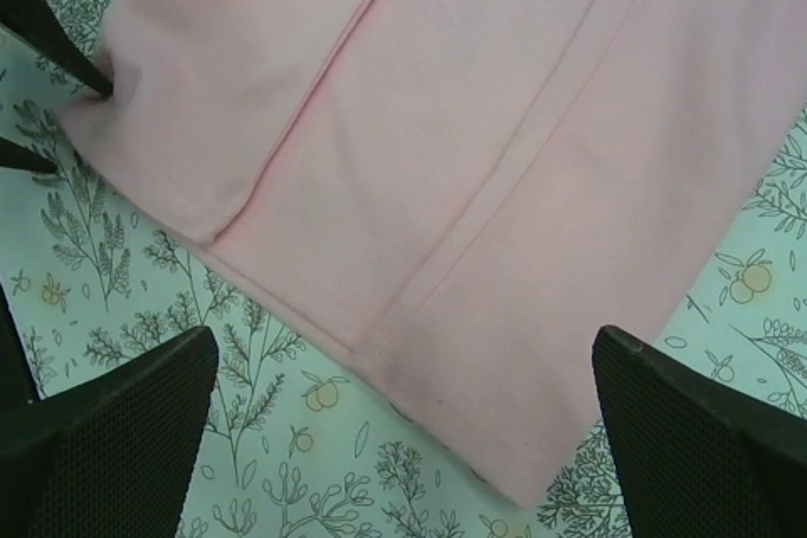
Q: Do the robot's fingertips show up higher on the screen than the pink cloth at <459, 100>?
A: no
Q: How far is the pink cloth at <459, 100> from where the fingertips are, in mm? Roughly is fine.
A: 146
